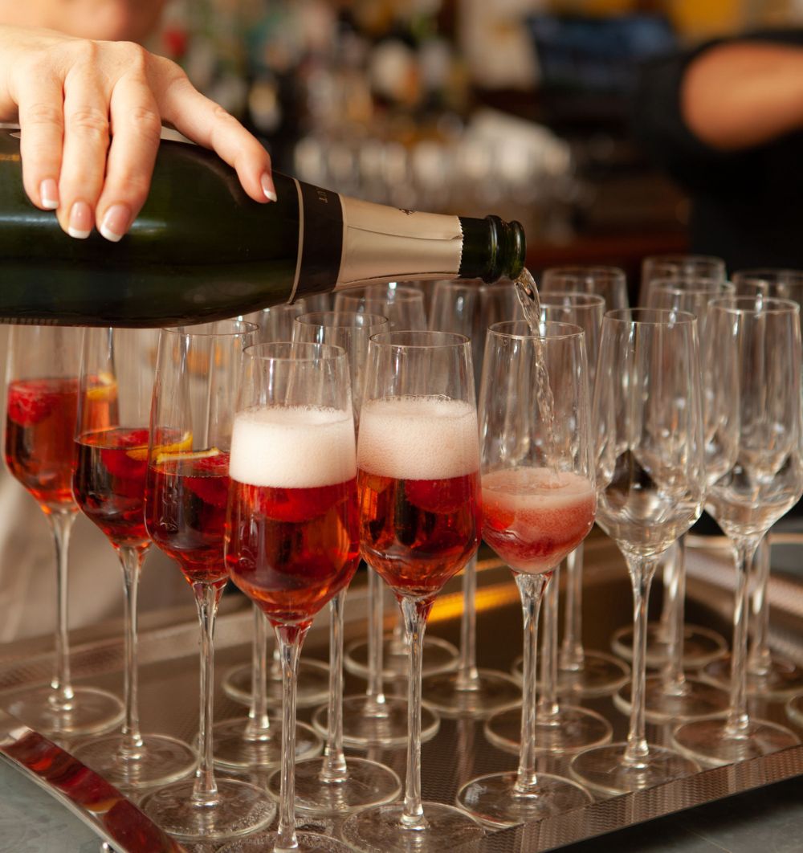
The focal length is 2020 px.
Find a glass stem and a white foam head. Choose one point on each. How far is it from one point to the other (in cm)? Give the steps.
Glass stem: pixel (413, 712), depth ≈ 94.2 cm
White foam head: pixel (293, 447), depth ≈ 87.6 cm
Difference across the image ≈ 13.5 cm
Depth difference = 94.2 - 87.6 = 6.6 cm
Total distance = √(difference across the image² + depth difference²) = √(13.5² + 6.6²) = 15.0 cm
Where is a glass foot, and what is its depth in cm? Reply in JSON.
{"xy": [209, 816], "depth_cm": 95.7}
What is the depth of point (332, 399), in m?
0.886
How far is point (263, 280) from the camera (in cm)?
98.8
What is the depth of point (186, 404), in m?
0.932
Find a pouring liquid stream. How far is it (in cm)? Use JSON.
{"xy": [539, 367], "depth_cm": 95.9}
